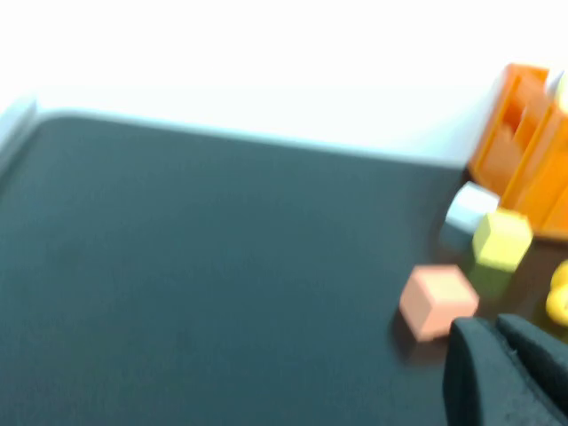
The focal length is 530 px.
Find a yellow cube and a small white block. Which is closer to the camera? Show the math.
Yellow cube: at (503, 234), depth ~ 49.3 cm
Small white block: at (474, 201), depth ~ 55.6 cm
Compare the depths: 49.3 < 55.6
Answer: yellow cube
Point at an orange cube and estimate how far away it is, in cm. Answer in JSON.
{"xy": [438, 295], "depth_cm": 39.5}
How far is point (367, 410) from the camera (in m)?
0.345
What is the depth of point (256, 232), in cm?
48.4
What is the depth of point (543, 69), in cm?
61.3
